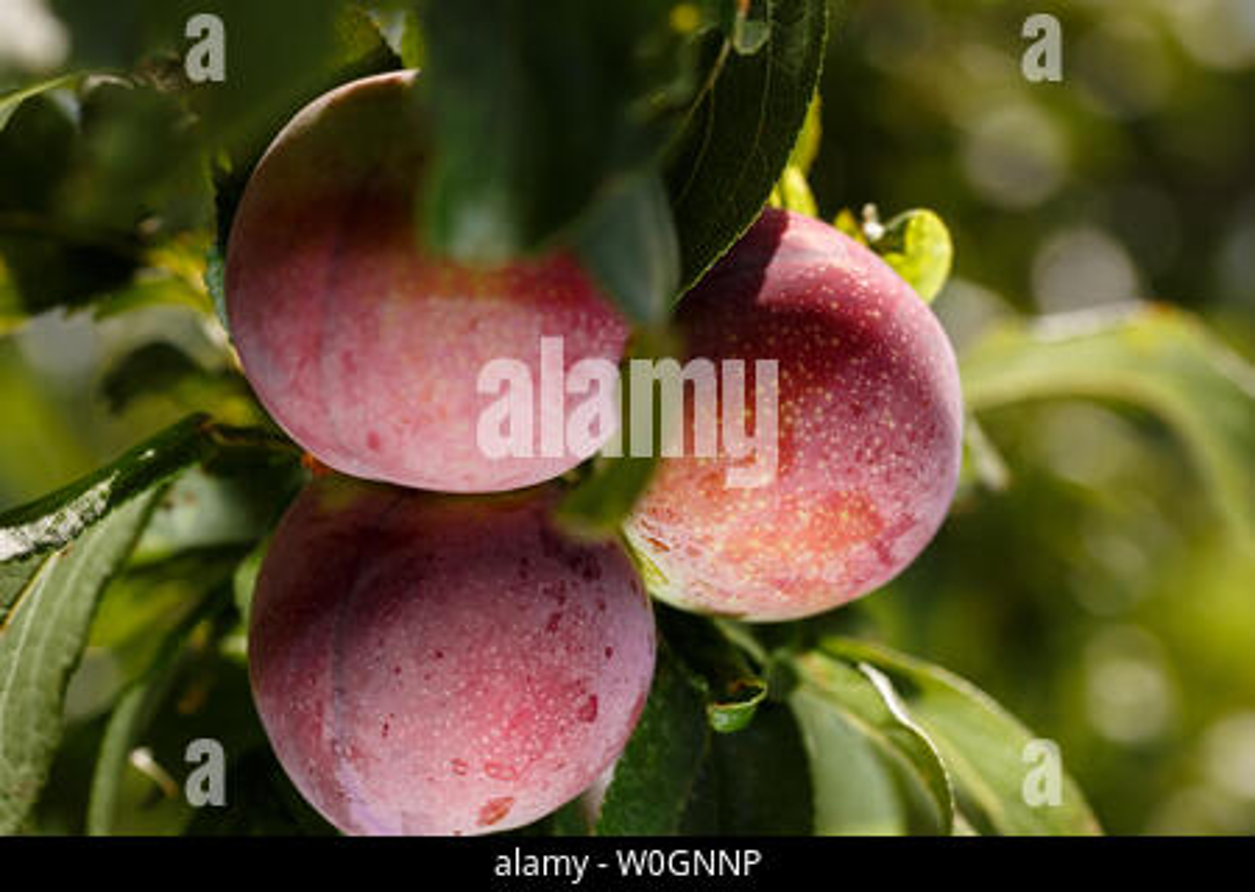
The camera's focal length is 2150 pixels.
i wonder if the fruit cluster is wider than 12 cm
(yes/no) No.
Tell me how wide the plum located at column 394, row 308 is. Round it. 5 cm.
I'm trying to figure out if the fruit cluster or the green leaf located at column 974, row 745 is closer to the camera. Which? The fruit cluster.
